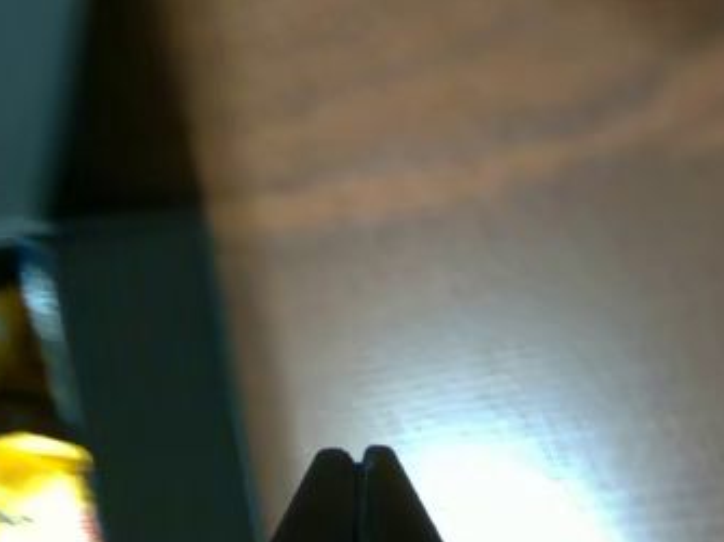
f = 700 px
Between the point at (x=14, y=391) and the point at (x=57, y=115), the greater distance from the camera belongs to the point at (x=14, y=391).
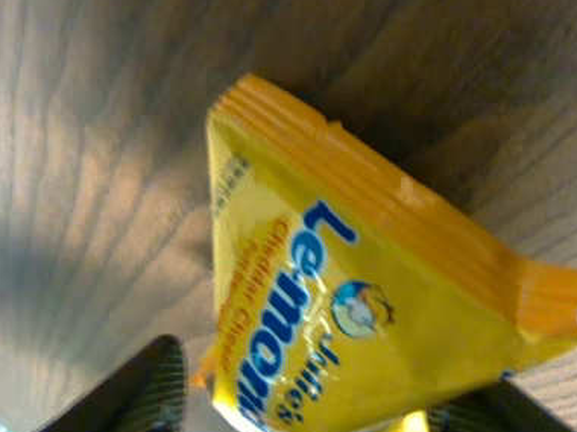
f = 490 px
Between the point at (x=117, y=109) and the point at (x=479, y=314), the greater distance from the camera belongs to the point at (x=117, y=109).
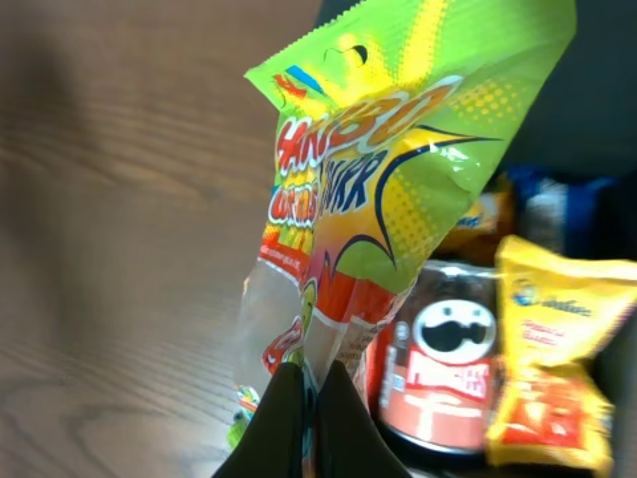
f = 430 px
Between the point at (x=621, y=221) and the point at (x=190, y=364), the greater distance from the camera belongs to the point at (x=190, y=364).
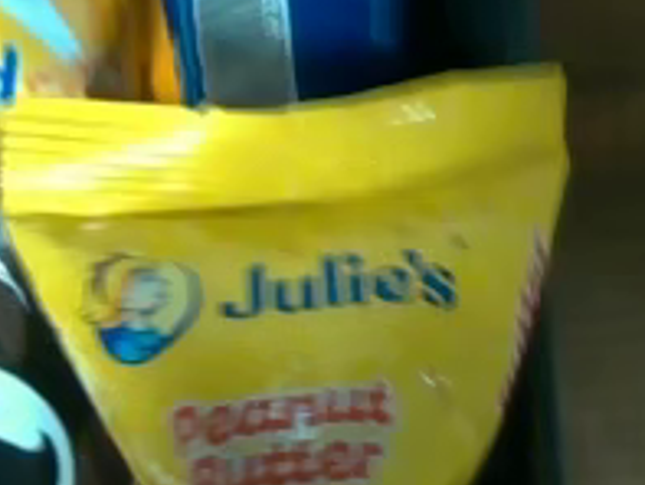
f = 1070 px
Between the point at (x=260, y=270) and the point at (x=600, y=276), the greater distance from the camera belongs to the point at (x=600, y=276).
